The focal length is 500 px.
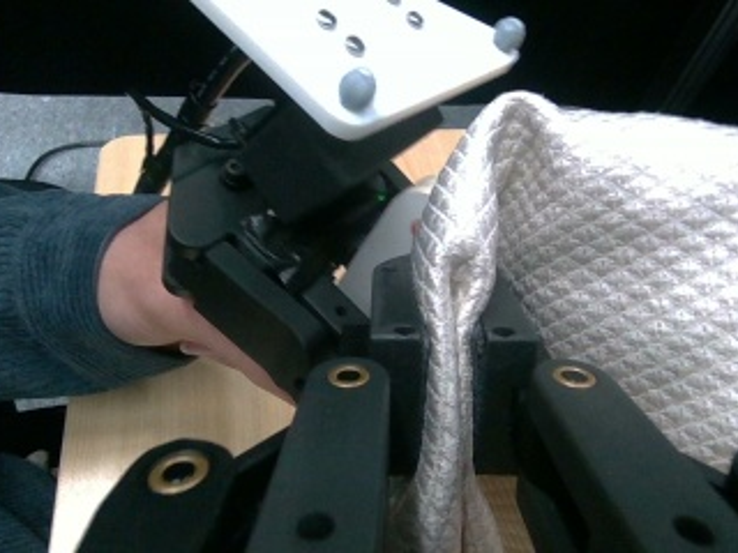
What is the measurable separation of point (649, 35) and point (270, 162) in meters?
1.381

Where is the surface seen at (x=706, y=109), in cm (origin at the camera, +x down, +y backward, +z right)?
(-44.1, -128.5, 89.0)

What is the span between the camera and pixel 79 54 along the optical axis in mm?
1055

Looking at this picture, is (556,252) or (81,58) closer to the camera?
(556,252)

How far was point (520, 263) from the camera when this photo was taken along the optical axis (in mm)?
95

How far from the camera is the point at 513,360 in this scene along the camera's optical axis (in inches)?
3.01

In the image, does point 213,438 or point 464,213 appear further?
point 213,438

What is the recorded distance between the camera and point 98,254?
0.168 metres

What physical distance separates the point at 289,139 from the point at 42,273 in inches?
4.70

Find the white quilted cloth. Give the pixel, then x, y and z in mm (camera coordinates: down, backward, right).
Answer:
(635, 263), at (-2, -84, 46)

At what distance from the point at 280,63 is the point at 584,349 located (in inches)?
2.94

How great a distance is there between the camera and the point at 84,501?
0.237 metres

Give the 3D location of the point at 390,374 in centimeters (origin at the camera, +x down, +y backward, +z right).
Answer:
(1.5, -7.8, 0.3)

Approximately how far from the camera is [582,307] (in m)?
0.090

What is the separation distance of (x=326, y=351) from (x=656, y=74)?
148.6 centimetres

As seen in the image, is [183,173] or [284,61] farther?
[183,173]

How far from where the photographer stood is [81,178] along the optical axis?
121.7cm

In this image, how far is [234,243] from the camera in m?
0.114
